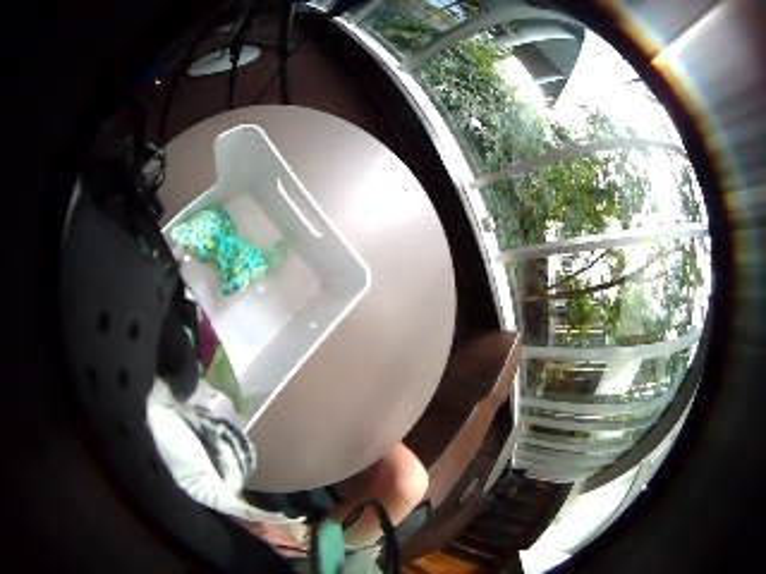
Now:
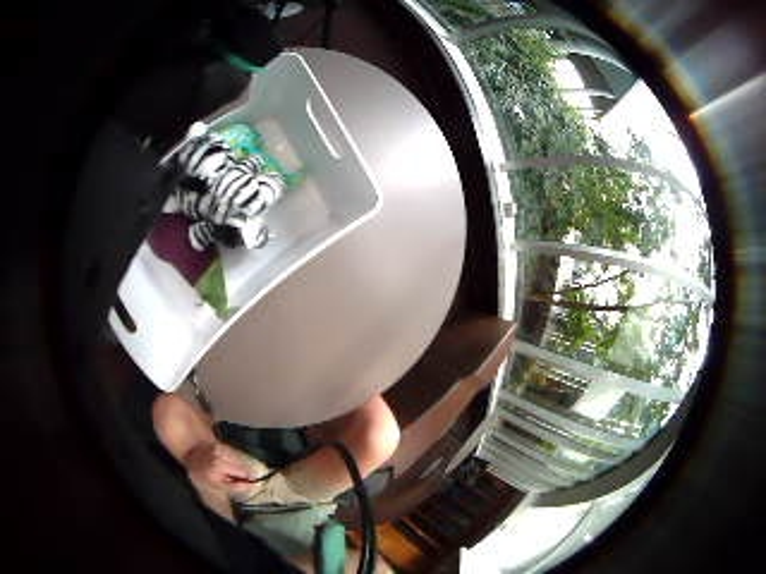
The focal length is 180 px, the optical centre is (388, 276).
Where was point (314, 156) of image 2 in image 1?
[293, 232]
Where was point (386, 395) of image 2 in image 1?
[407, 439]
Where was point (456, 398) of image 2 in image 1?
[477, 421]
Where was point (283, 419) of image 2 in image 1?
[308, 482]
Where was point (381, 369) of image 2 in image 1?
[397, 417]
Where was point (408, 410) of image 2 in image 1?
[431, 447]
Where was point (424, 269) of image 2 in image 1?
[420, 311]
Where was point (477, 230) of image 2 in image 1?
[459, 248]
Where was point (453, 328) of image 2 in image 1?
[459, 352]
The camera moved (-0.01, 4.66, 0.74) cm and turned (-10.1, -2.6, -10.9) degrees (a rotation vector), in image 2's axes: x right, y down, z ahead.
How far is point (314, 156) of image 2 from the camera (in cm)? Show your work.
Same point in image 1: (293, 232)
Lens distortion: too large to triangulate
Depth ≈ 22.3 cm
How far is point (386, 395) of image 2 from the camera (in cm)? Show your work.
Same point in image 1: (407, 439)
Lens distortion: too large to triangulate
Depth ≈ 86.8 cm
